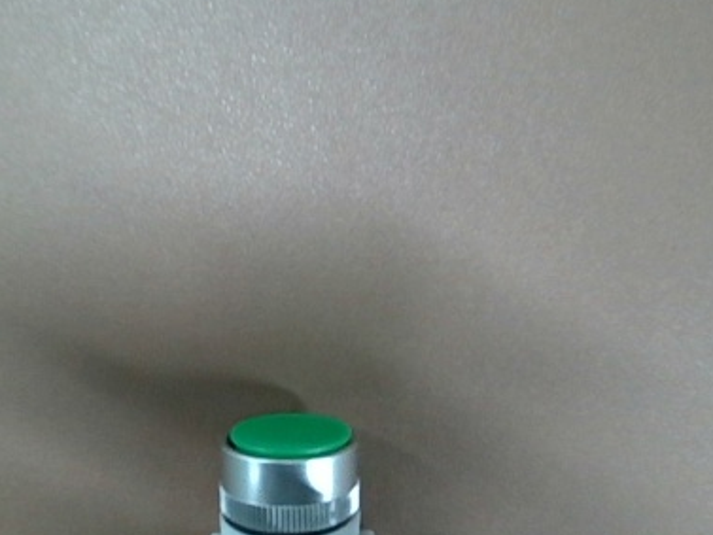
Q1. i need the depth for the spot at [577, 352]
Use cm. Reply in plain English.
A1. The spot at [577, 352] lies at roughly 15.9 cm from the camera.

Q2. i need the depth for the spot at [409, 452]
Use cm. Reply in plain English.
A2. The spot at [409, 452] lies at roughly 15.6 cm from the camera.

Q3. i need the depth for the spot at [352, 27]
Use cm. Reply in plain English.
A3. The spot at [352, 27] lies at roughly 14.6 cm from the camera.

Q4. i need the depth for the spot at [335, 0]
Use cm. Reply in plain English.
A4. The spot at [335, 0] lies at roughly 14.5 cm from the camera.

Q5. i need the depth for the spot at [358, 218]
Use cm. Reply in plain English.
A5. The spot at [358, 218] lies at roughly 15.0 cm from the camera.

Q6. i need the depth for the spot at [227, 165]
Use cm. Reply in plain English.
A6. The spot at [227, 165] lies at roughly 14.6 cm from the camera.

Q7. depth from camera for the spot at [184, 165]
Use cm. Reply in plain English.
A7. From the viewpoint of this photo, the spot at [184, 165] is 14.5 cm away.

Q8. Give the 3D distance separating the spot at [335, 0] and the spot at [352, 27]. Use cm. Reply in plain English.
A8. Measured point to point, the spot at [335, 0] and the spot at [352, 27] are 0.6 cm apart.

